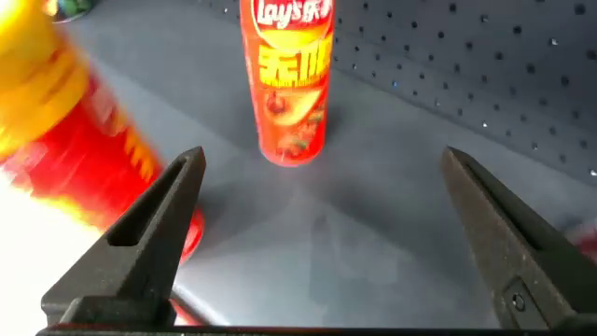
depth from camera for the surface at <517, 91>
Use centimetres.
26.1 centimetres
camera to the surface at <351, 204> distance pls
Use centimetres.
26.9 centimetres
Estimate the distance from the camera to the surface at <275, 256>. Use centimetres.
24.6 centimetres
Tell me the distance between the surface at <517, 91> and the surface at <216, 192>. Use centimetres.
27.8 centimetres
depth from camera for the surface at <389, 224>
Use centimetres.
26.0 centimetres
